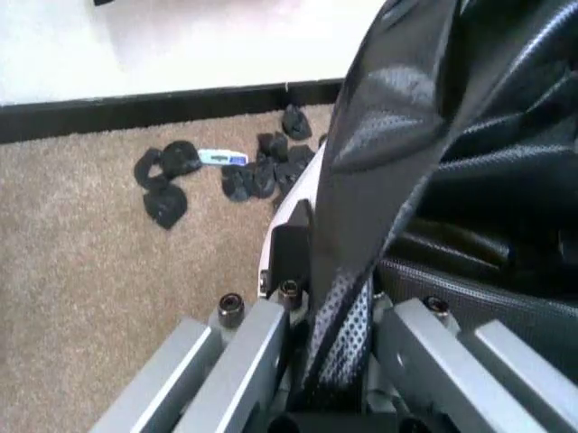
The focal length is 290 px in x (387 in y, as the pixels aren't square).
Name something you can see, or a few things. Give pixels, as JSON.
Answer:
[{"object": "film", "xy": [336, 346]}]

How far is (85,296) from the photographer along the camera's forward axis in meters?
0.393

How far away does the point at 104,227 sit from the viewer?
43.9 centimetres

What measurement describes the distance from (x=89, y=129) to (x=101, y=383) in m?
0.313

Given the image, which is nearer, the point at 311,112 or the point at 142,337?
the point at 142,337

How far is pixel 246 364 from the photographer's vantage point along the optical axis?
2.65 inches

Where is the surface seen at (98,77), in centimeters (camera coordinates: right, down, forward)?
(-28.8, -16.1, 44.5)

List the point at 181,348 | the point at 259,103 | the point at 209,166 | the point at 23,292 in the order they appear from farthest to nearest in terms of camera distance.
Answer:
1. the point at 259,103
2. the point at 209,166
3. the point at 23,292
4. the point at 181,348

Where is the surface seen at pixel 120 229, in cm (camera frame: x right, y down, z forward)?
(-25.4, 1.4, 44.5)

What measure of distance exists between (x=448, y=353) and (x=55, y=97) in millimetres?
559

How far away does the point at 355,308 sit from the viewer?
8.5 centimetres

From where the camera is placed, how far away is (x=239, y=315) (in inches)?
3.54

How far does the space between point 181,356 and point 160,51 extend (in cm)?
48.3

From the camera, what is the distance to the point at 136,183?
0.483 m

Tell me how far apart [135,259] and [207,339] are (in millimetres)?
411

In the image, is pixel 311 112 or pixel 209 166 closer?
pixel 209 166

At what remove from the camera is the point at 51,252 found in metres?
0.403

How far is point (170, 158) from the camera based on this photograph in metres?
0.519
